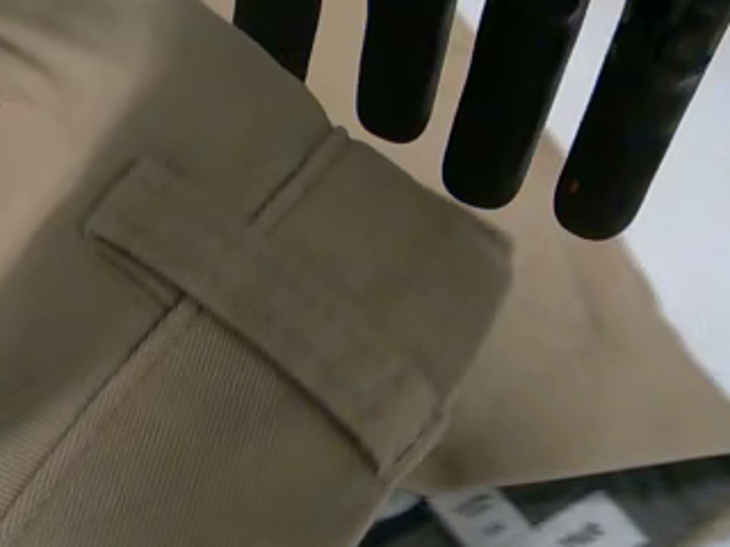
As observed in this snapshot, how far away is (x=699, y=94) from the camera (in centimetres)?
48.6

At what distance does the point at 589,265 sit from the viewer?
32.5cm

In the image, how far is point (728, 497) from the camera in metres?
0.26

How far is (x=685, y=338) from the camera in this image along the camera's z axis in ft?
1.02

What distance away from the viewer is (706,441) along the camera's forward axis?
0.27 m

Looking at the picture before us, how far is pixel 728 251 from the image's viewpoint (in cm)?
36.7
